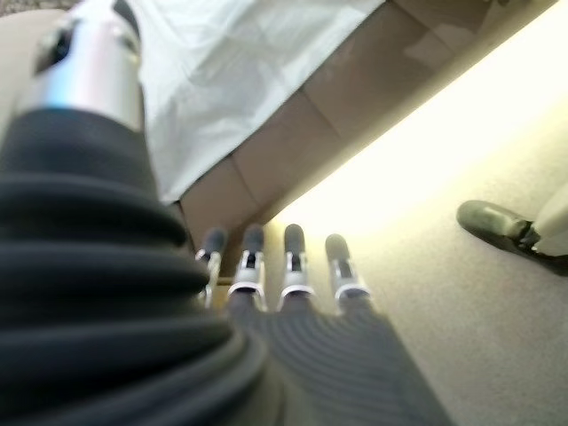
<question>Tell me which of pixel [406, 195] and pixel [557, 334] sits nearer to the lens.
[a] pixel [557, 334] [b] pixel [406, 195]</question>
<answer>[a] pixel [557, 334]</answer>
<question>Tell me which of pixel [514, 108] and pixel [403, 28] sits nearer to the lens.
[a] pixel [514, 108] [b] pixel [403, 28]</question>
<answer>[b] pixel [403, 28]</answer>
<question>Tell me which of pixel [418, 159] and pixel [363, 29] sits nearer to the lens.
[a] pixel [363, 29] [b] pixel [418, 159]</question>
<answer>[a] pixel [363, 29]</answer>
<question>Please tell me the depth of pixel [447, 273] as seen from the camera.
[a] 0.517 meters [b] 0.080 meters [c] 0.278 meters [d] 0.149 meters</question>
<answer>[a] 0.517 meters</answer>
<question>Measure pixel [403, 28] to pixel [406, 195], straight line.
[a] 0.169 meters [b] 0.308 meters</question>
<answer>[b] 0.308 meters</answer>
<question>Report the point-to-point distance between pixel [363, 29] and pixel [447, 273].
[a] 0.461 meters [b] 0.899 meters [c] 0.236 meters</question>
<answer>[a] 0.461 meters</answer>
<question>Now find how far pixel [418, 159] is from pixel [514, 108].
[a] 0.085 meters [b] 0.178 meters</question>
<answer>[b] 0.178 meters</answer>
